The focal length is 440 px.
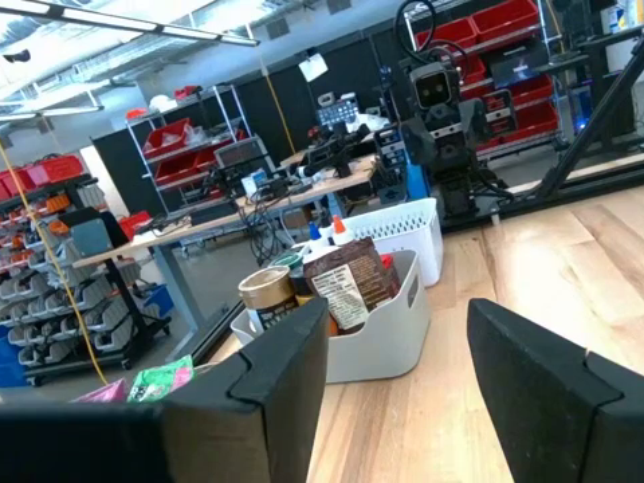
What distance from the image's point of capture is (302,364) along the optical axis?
79 millimetres

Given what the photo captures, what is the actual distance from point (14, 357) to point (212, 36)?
11.454 ft

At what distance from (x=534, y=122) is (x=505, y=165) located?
52.7 cm

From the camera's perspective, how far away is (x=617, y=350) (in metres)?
0.34

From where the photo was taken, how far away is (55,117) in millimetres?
4975

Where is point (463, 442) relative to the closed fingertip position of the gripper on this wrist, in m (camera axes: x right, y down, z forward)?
(0.086, 0.130, 0.206)

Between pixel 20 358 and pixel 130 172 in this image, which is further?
pixel 130 172

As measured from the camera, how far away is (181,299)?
9.951 ft

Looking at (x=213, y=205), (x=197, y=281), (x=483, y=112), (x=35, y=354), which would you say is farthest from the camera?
(x=197, y=281)

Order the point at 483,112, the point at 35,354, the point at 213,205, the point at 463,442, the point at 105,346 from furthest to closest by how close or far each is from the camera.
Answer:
the point at 35,354
the point at 105,346
the point at 213,205
the point at 483,112
the point at 463,442

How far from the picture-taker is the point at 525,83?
4.10 m

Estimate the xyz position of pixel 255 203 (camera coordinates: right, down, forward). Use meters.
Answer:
(-0.345, -0.202, 2.352)

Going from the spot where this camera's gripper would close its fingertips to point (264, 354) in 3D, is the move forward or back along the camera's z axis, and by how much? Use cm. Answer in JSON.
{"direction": "back", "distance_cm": 3.3}

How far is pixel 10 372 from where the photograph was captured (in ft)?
10.91

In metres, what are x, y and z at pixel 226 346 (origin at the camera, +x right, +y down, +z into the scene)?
(-0.134, 0.150, 0.631)

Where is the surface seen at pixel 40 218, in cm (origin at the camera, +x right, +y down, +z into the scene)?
(-167.6, -14.0, 275.2)

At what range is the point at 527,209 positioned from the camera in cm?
70.2

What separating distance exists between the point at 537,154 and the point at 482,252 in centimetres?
422.4

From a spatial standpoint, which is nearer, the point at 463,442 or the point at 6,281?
the point at 463,442

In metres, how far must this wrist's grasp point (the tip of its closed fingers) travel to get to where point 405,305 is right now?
0.31

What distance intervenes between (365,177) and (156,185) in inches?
146.67

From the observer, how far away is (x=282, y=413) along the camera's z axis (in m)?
0.07

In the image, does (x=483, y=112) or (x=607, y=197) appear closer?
(x=483, y=112)

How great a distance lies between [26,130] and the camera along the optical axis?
492.7 centimetres

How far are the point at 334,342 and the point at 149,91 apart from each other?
17.392 ft

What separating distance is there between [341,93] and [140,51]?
2178 millimetres

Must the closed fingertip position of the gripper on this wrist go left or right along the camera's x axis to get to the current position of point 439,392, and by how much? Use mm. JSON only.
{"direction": "right", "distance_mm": 84}
